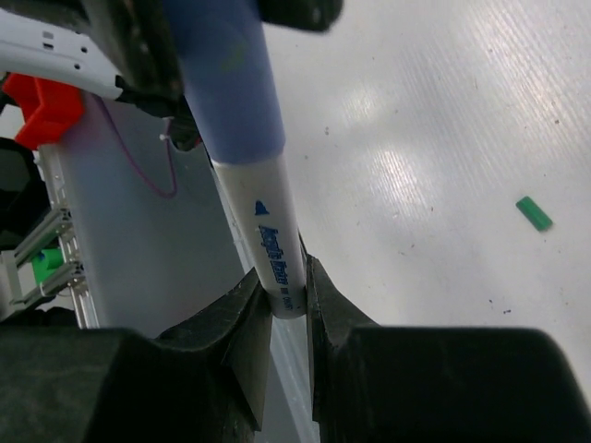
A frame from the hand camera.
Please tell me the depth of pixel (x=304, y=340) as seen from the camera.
0.448 m
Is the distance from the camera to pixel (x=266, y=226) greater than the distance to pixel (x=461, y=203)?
no
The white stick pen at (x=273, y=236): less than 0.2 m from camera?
yes
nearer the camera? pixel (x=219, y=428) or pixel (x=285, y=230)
pixel (x=219, y=428)
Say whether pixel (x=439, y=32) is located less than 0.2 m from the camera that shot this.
no
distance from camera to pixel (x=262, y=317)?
0.101 m
